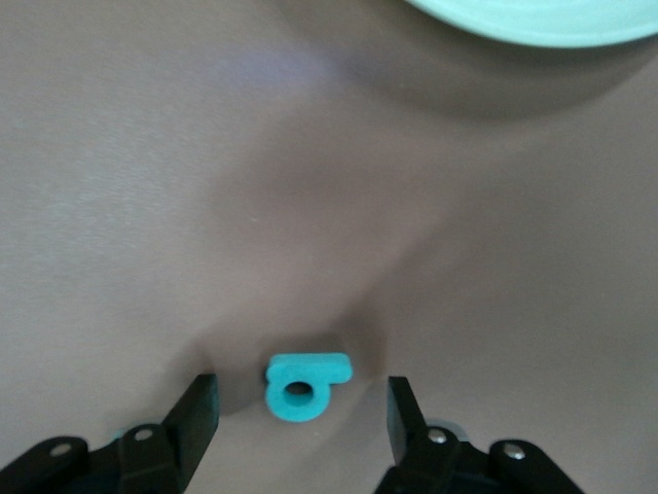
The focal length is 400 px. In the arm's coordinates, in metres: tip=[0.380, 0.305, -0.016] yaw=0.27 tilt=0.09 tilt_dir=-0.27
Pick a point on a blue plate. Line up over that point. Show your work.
Blue plate: pixel (536, 23)
Spot straight below the gripper: (305, 393)
Offset right in the image ~ 0.075 m
Offset up in the image ~ 0.135 m
Image right, in the arm's axes = (cos(yaw), sin(yaw)) = (cos(0.27), sin(0.27)) = (0.964, 0.267)
Image up, in the arm's axes = (-sin(yaw), cos(yaw)) = (-0.267, 0.964)
Move = offset right * image right + offset up * image up = 0.075 * (0.964, 0.267) + 0.135 * (-0.267, 0.964) = (0.036, 0.150) m
Target = tip + move = (0.380, 0.305) + (0.036, 0.150) = (0.416, 0.455) m
Distance to move = sqrt(0.036**2 + 0.150**2) = 0.154 m
Lined up to begin with (within 0.02 m)? 0.154 >= 0.02, so no
